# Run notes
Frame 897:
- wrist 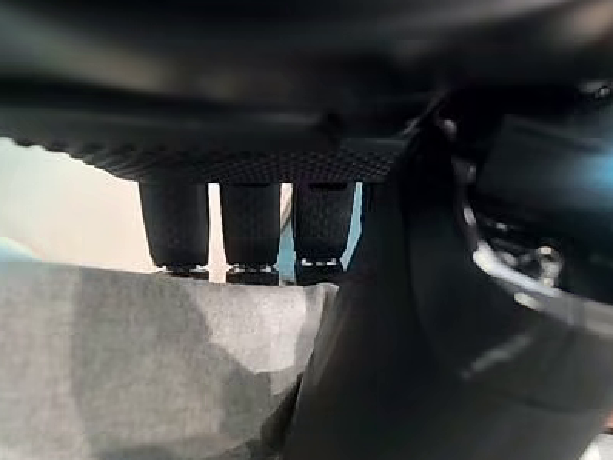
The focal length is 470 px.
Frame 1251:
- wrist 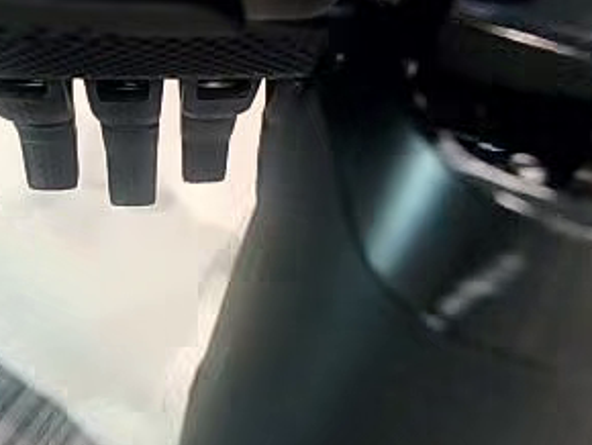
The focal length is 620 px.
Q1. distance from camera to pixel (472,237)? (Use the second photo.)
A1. 6.5 centimetres

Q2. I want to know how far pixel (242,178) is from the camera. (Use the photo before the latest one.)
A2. 9.7 centimetres

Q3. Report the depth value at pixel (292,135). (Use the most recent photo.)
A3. 7.8 centimetres

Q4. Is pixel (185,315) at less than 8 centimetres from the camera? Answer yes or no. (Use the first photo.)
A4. no

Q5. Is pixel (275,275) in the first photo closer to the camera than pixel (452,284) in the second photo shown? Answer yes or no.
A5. no

